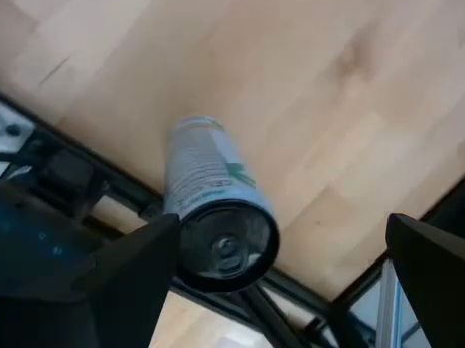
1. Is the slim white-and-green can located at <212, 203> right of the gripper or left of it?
The answer is left.
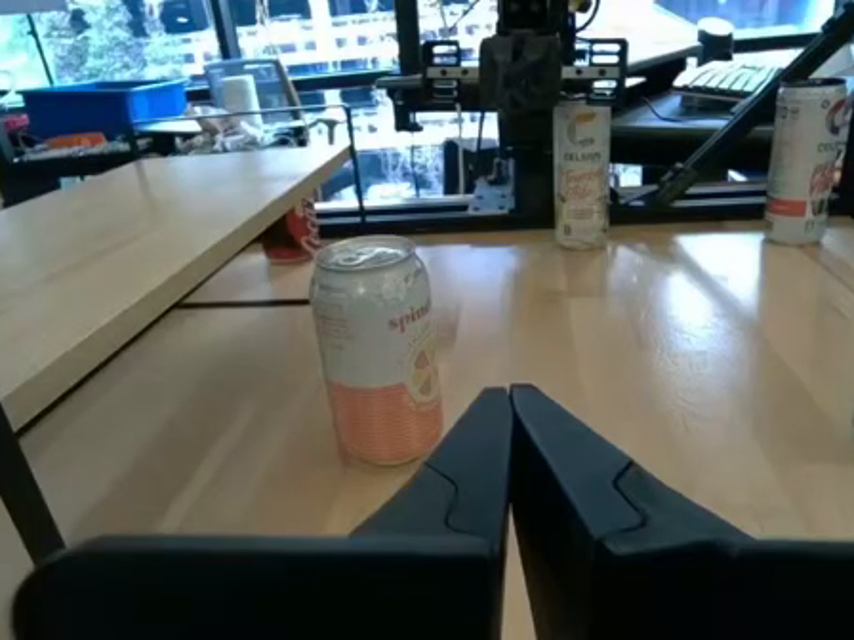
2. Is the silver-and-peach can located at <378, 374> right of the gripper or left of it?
The answer is left.
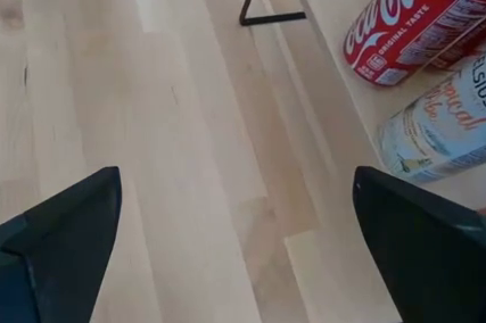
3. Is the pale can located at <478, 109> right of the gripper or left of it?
The answer is right.
